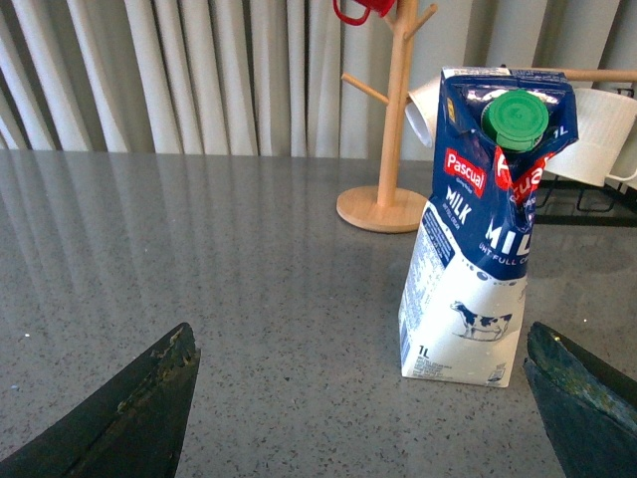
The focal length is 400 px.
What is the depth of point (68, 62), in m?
0.669
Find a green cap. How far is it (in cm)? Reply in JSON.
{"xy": [516, 117], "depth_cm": 20.0}
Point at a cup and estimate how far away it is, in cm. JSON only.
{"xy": [607, 114], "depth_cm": 42.8}
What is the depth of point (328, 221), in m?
0.504
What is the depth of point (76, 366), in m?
0.283
